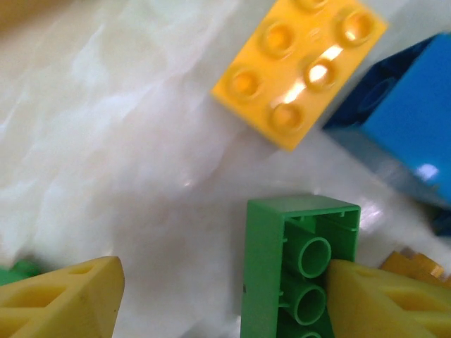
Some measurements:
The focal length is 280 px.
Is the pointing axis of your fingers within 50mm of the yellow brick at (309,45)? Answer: no
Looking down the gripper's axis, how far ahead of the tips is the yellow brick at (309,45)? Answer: 21mm
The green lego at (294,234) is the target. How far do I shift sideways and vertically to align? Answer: right by 23mm and up by 15mm
